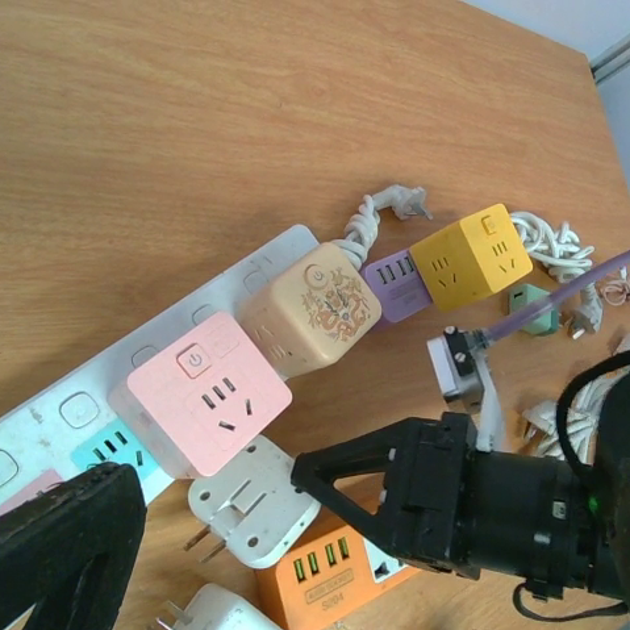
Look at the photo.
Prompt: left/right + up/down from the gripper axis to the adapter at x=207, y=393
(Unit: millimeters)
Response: In the gripper's frame, pointing the fingers straight at the adapter at x=207, y=393 calls for a shift of 78mm to the left and 65mm down.

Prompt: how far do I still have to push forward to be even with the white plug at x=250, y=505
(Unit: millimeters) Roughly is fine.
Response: Depth-wise, along the approach, the white plug at x=250, y=505 lies in front of the fingers by 133mm.

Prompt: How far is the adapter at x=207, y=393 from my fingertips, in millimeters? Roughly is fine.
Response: The adapter at x=207, y=393 lies roughly 161mm from the fingertips.

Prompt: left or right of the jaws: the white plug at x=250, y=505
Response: From the hand's current position, the white plug at x=250, y=505 is to the left.

